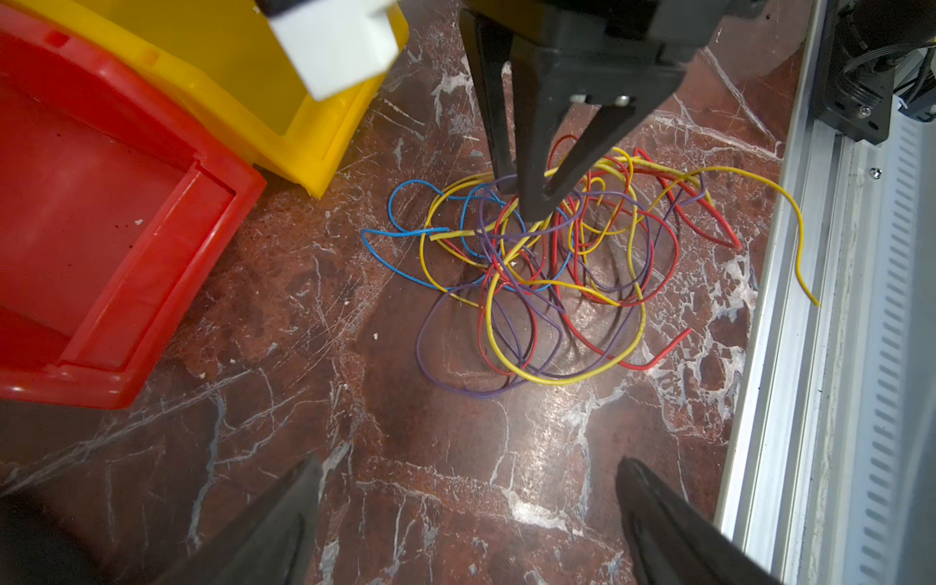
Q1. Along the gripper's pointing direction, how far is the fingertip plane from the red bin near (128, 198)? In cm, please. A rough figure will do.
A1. 13 cm

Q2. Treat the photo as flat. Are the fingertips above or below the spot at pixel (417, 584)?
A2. Above

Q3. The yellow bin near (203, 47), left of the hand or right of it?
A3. Left

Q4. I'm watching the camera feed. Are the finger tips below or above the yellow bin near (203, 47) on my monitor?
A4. Below

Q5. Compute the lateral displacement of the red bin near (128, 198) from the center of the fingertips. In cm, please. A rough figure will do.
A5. Left 19 cm

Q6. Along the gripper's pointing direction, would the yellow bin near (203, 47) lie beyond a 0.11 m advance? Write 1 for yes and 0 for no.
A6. 1

